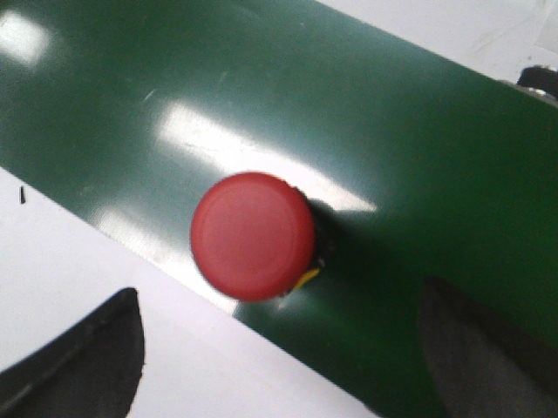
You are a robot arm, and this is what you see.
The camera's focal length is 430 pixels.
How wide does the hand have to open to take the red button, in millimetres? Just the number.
32
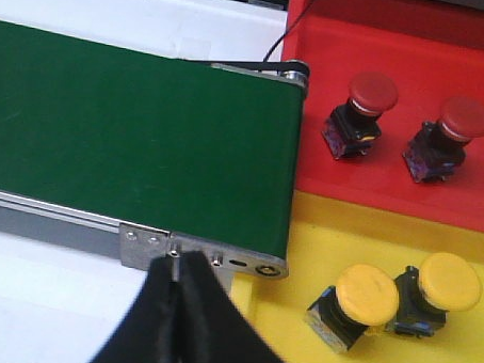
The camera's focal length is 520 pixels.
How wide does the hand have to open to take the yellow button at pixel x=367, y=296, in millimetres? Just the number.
38
